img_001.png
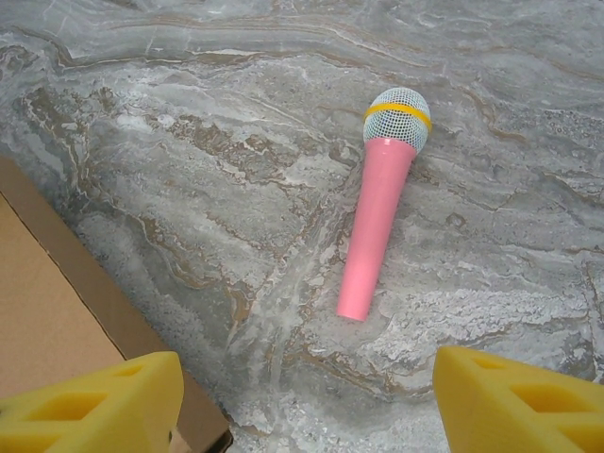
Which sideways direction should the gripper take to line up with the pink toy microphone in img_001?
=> Right.
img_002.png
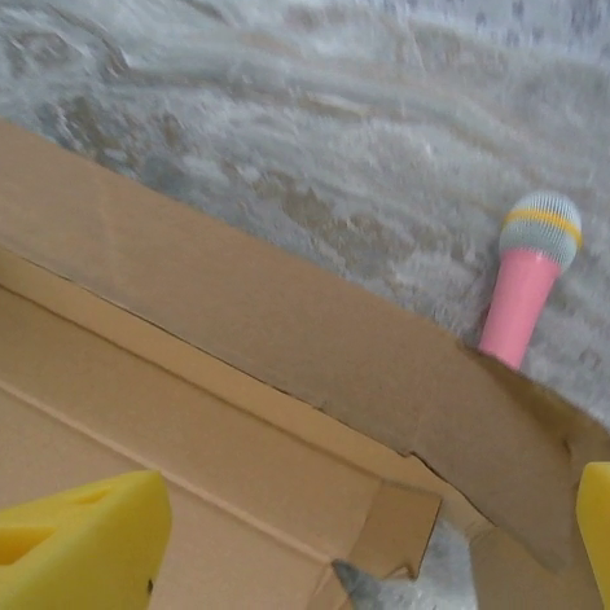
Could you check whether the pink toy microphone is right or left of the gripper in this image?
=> Right.
